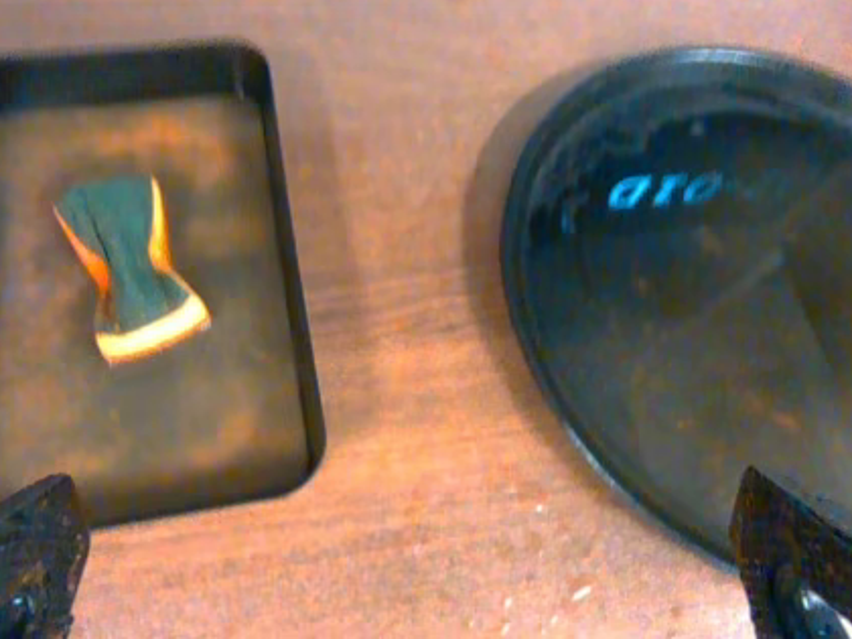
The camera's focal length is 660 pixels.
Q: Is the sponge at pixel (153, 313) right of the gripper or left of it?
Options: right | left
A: left
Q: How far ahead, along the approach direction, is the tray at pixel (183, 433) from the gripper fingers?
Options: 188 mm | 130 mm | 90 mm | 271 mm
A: 188 mm
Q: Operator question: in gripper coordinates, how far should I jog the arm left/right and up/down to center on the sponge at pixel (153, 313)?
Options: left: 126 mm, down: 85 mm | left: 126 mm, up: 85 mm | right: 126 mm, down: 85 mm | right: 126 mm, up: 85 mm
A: left: 126 mm, down: 85 mm
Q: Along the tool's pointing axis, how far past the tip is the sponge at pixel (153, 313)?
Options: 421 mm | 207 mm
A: 207 mm
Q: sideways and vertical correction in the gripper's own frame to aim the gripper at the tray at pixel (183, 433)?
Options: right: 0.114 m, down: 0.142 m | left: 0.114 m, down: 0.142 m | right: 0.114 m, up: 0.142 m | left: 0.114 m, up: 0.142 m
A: left: 0.114 m, down: 0.142 m
